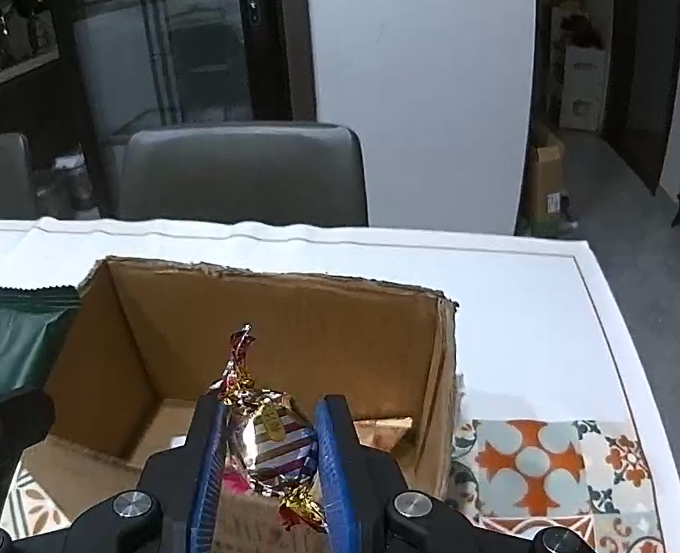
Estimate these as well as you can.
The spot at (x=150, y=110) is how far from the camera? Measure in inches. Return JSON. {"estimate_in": 58.6}
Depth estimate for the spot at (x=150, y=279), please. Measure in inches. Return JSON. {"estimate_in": 12.4}
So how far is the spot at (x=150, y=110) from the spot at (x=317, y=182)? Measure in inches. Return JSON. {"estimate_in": 42.9}
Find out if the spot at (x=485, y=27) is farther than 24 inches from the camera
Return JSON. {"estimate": true}
